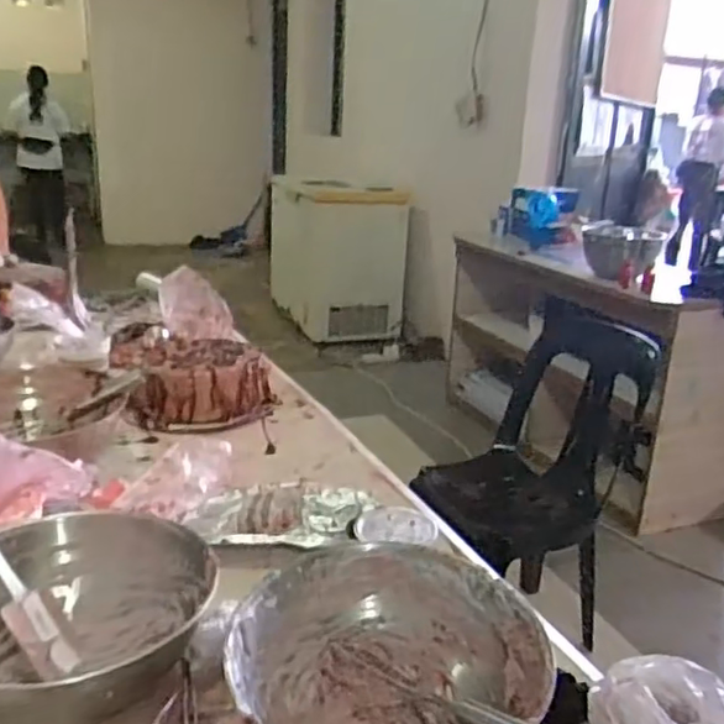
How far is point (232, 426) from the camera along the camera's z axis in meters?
1.136

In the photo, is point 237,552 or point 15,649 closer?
point 15,649

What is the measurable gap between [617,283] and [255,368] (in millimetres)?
1323

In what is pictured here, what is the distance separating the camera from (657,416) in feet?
7.157

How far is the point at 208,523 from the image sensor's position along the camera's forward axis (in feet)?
2.833

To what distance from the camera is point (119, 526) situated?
705 millimetres

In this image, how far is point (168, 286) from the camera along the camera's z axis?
4.956 ft

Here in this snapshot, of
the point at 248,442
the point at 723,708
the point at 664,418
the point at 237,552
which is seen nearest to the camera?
the point at 723,708

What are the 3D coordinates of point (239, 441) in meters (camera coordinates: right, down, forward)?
(-0.178, 0.117, 1.099)

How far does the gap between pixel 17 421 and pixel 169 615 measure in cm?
48.9

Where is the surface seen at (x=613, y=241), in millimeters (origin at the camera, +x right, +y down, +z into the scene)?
(734, -349, 2217)

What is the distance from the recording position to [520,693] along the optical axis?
57.5 centimetres

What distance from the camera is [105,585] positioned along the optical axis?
27.71 inches

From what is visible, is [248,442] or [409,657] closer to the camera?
[409,657]

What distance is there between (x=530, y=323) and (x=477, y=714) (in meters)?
2.476

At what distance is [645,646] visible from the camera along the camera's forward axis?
227.1 cm

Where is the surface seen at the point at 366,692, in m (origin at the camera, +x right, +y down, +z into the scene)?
(0.004, 0.267, 0.604)

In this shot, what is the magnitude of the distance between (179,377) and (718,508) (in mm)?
1760

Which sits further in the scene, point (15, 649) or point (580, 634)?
point (580, 634)

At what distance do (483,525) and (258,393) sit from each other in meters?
0.692

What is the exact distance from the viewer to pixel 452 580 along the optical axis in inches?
25.94

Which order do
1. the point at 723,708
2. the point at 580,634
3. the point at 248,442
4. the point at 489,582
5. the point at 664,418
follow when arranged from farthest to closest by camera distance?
the point at 664,418
the point at 580,634
the point at 248,442
the point at 489,582
the point at 723,708
